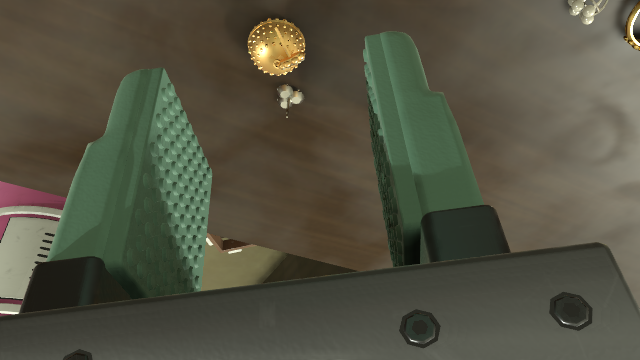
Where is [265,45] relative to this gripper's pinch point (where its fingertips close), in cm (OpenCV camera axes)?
(-0.5, -2.1, 1.7)

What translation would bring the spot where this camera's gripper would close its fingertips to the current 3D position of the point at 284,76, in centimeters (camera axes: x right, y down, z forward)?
(-0.1, -1.6, 3.7)

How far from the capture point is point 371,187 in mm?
212

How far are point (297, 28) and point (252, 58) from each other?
16 millimetres

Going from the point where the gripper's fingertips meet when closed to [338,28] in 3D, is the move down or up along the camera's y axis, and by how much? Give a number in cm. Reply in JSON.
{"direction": "up", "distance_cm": 2.8}

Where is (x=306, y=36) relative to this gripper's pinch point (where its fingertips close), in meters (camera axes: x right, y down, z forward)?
(0.006, -0.026, 0.026)

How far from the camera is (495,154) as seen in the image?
20.1 centimetres

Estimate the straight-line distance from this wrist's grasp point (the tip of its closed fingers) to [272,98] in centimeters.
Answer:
4.5

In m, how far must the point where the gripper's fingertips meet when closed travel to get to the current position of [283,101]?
0.042

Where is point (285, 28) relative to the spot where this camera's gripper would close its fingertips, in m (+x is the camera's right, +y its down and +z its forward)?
(0.000, -0.026, 0.019)

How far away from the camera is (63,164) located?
191mm

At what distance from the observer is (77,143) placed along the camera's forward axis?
0.602 feet

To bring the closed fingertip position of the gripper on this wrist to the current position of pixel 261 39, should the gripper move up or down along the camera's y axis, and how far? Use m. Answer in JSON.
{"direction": "up", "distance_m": 0.023}

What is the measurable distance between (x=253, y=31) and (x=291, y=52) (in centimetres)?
1.3

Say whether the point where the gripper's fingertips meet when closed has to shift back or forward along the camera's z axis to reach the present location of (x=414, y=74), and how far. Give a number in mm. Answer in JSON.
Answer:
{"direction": "back", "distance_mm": 27}

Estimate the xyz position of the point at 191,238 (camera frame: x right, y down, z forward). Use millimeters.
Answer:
(-30, 14, 120)

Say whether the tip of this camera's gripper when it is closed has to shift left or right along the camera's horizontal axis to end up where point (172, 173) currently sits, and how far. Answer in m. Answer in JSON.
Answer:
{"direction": "left", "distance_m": 0.021}

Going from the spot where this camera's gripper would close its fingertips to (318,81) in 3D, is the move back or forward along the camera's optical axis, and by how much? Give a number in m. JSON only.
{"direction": "forward", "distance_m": 0.039}

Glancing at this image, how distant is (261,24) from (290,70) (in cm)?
1.6

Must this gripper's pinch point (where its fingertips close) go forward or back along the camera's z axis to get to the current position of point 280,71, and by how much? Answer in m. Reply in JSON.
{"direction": "forward", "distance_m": 0.023}
